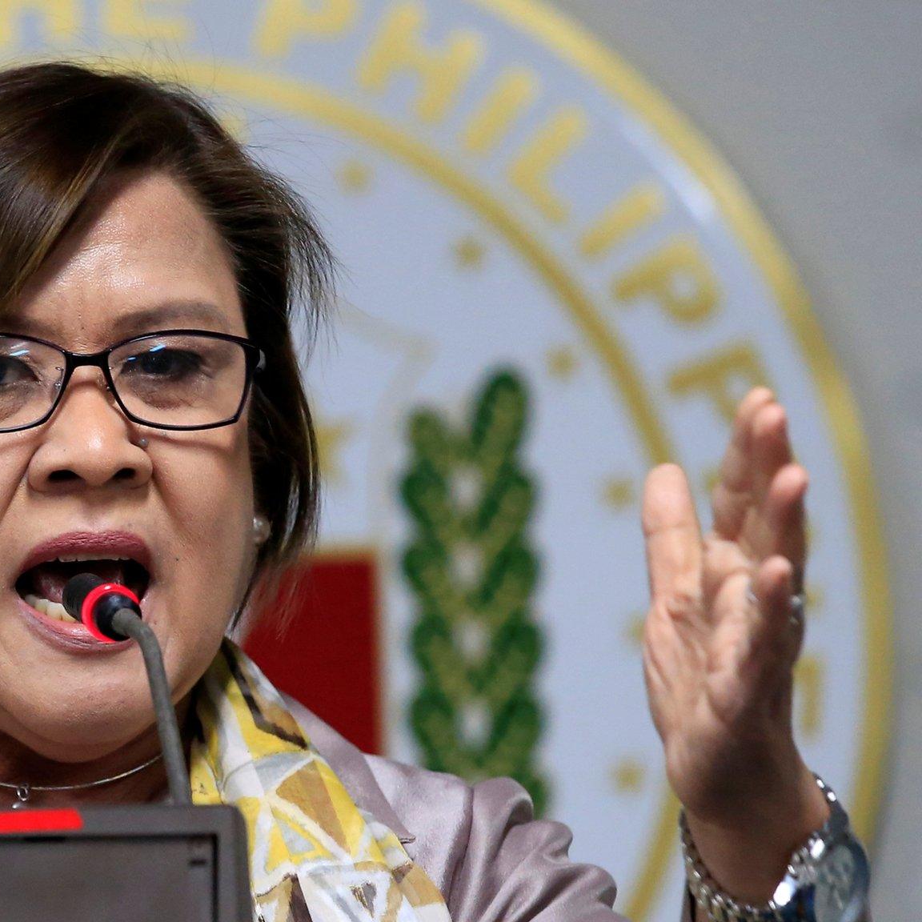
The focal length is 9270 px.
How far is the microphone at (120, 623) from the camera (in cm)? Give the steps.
Edge pixels: (69, 580), (192, 803)
Actual size parallel to the image plane ≈ 7.8 cm
Apparent size = sqrt((192 - 69)^2 + (803 - 580)^2) = 255 px
Distance from the camera = focal length * actual size / apparent size = 9270 * 7.8 / 255 = 283.6 cm
